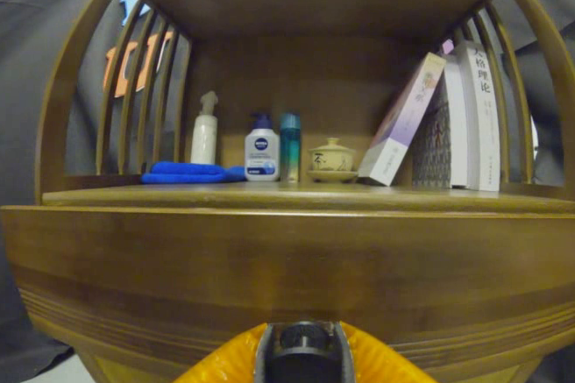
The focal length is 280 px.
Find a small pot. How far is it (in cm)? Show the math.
Position in the image: (332, 158)
Edge pixels: (310, 154), (354, 154)
Span in the image = 354 - 310 = 44 px
Real span ≈ 7.1 cm
Depth = focal length · real span / span in the image = 280 · 7.1 / 44 = 45.2 cm
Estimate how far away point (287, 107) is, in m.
0.507
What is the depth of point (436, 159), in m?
0.409
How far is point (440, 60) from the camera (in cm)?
31.7
